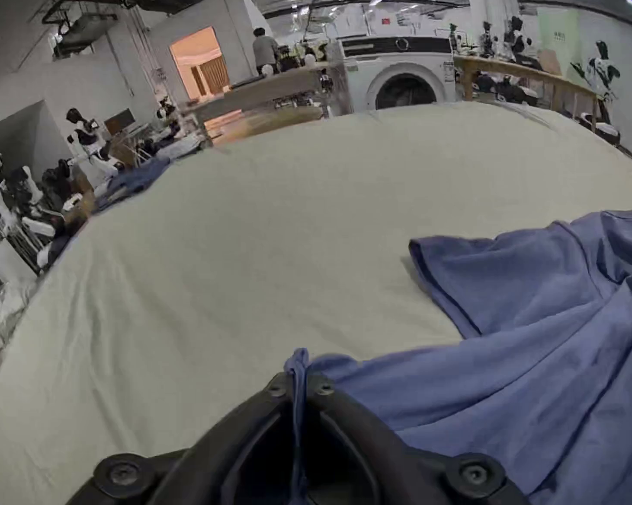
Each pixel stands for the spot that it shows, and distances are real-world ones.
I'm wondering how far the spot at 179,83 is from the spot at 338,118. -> 6.064m
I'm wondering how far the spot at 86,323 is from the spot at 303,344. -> 0.338m
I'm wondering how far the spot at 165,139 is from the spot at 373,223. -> 3.801m
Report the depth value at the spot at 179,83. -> 4.363m
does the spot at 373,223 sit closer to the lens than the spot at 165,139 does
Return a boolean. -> true
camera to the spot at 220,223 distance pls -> 0.359m
